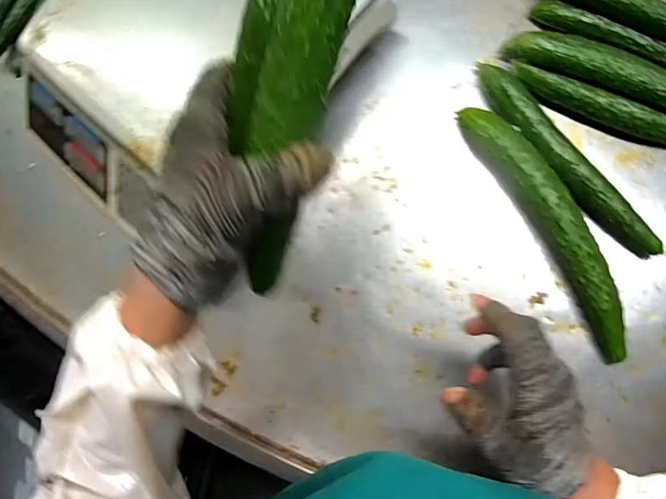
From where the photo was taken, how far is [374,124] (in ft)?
1.585

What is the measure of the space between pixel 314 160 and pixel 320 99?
0.028 meters

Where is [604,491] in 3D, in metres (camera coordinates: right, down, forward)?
(0.176, 0.169, 0.286)

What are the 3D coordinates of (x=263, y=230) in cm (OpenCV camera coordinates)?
(-3.3, -0.9, 23.8)

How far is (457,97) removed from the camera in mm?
469

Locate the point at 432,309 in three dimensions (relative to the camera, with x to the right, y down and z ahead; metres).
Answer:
(0.090, 0.054, 0.454)

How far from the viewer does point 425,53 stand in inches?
18.80

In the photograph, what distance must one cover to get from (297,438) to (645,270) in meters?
0.374

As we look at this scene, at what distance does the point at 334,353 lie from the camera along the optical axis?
0.468m

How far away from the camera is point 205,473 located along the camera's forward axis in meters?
1.176

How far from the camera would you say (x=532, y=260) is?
1.456 feet

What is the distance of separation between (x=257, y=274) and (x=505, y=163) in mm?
251

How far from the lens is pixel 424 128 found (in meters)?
0.473

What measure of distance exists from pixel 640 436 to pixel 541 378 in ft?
0.787

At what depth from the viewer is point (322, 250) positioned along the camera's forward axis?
480mm

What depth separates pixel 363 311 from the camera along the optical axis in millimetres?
467
